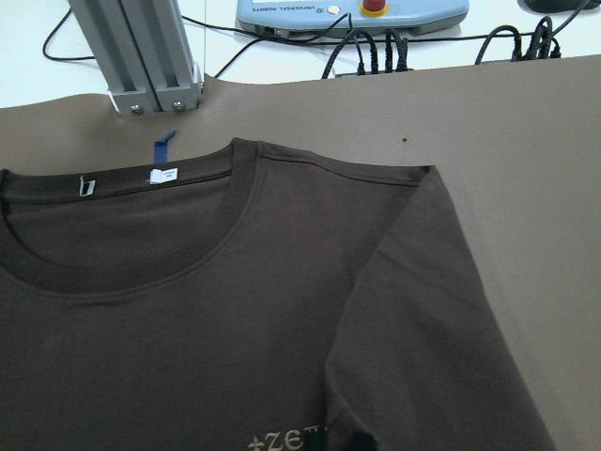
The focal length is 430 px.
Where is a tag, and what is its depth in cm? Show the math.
Position in the image: (160, 176)
Edges: (150, 176), (176, 175)
Span in the image = √((176 - 150)² + (176 - 175)²) = 26 px
Physical span ≈ 1.9 cm
Distance from the camera = focal length · physical span / span in the image = 430 · 1.9 / 26 = 31.4 cm
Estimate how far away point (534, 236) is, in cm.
28.6
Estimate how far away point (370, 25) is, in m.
0.546
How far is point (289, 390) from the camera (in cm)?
23.6
